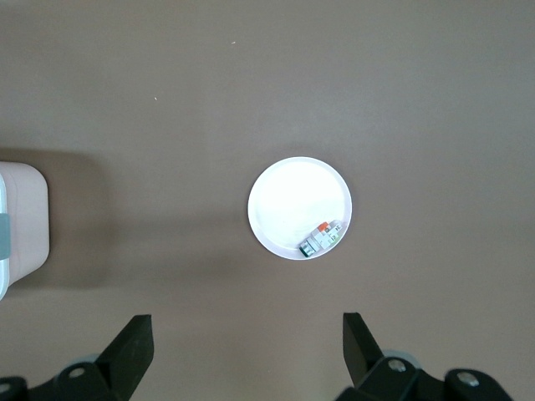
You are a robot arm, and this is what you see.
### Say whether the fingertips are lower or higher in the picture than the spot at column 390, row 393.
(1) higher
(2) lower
1

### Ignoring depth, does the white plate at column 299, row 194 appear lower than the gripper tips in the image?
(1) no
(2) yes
1

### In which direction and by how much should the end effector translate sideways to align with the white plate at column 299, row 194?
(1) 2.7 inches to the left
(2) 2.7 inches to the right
2

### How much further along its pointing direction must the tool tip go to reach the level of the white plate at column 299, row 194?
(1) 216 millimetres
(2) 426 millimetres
2

